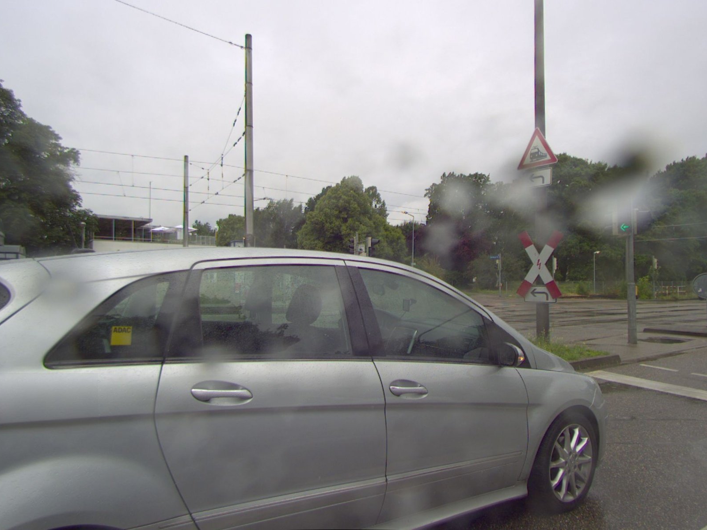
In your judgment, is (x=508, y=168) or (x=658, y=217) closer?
(x=508, y=168)

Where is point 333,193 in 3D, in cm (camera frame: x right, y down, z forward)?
(-311, -1041, 6594)

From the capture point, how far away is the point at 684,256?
64089 mm

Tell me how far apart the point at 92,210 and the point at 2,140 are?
29.6 feet

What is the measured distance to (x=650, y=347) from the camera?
878cm

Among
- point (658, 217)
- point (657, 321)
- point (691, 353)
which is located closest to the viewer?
point (691, 353)

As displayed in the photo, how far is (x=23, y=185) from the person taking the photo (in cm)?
3839

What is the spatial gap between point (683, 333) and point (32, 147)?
48055 millimetres

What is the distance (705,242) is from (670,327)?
7782 centimetres

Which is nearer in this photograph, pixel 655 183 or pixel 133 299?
pixel 133 299

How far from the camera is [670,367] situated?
686 cm

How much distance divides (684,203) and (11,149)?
82.3 metres

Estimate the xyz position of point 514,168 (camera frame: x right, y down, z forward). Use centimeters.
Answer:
(318, -184, 868)

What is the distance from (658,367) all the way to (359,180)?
6104cm

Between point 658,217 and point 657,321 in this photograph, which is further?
point 658,217

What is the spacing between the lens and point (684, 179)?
73.3 m

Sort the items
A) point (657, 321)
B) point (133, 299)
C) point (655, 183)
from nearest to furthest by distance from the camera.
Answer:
point (133, 299), point (657, 321), point (655, 183)

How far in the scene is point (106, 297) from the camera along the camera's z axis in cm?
165

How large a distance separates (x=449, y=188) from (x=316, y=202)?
87.5 feet

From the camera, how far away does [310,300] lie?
2158 millimetres

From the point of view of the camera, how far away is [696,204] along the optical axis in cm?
7096

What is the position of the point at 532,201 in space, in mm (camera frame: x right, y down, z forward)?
(22797, -7781, 56145)

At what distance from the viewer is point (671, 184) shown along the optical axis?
73849mm
